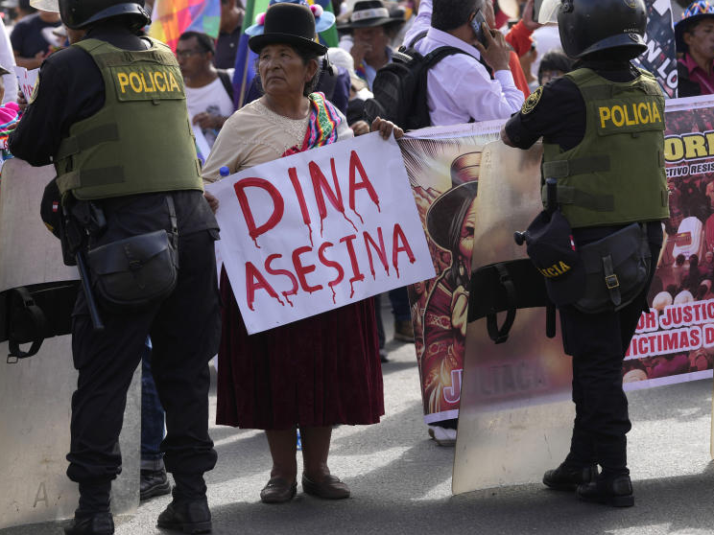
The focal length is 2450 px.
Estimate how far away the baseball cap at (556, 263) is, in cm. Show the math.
Edges: (541, 211), (572, 306)
Real size ≈ 37.1 cm
Size in the image = √((572 − 541)² + (306 − 211)²) = 100 px
Distance = focal length × real size / size in the image = 2450 × 37.1 / 100 = 909.0 cm
